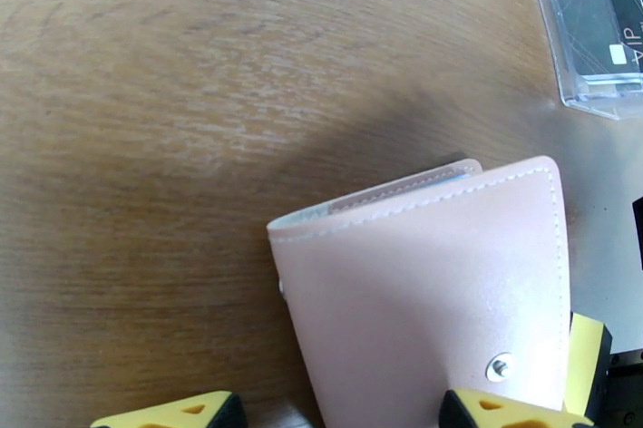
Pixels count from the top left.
Prompt: Poking the dark card at [636, 30] so it moves away from the image's vertical centre line: right or left side?
Response: left

Prompt: Between saying the pink cover at [424, 276] is on the photo's right and saying it is on the photo's left, which is accurate, the first or the second?
Response: the first

